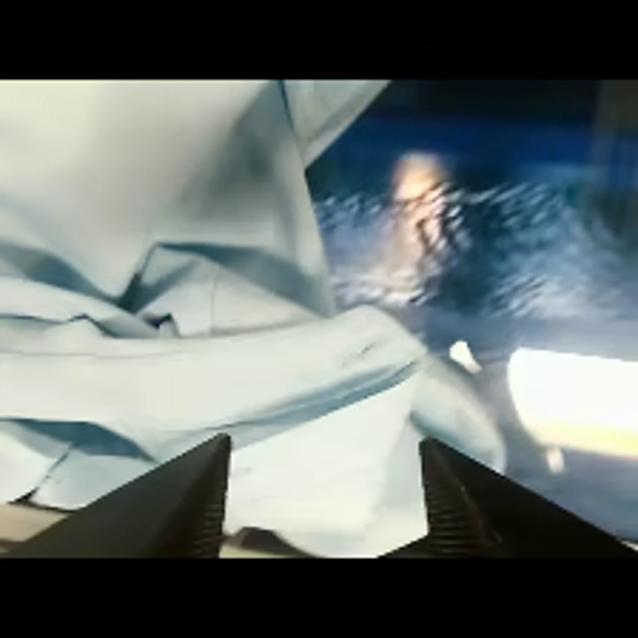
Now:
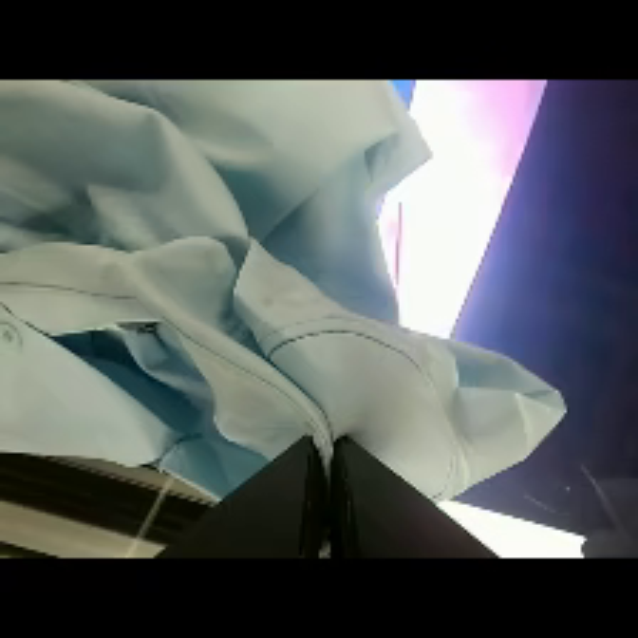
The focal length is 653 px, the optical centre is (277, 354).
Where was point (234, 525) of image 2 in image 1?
on the gripper
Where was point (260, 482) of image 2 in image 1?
on the gripper
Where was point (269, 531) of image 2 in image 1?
on the gripper
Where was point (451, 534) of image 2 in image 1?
on the gripper
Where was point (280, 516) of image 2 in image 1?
on the gripper
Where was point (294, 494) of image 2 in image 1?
on the gripper
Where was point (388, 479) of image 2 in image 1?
on the gripper
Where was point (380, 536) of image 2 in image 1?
on the gripper
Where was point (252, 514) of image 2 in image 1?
on the gripper
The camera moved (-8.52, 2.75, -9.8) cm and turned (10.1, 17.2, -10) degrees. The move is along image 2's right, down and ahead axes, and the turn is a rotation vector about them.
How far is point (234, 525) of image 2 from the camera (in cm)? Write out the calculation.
Match in image 1: it moves with the camera, so can't triangulate
Depth ≈ 11.5 cm
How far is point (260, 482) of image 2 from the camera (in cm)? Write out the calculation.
Match in image 1: it moves with the camera, so can't triangulate
Depth ≈ 13.6 cm
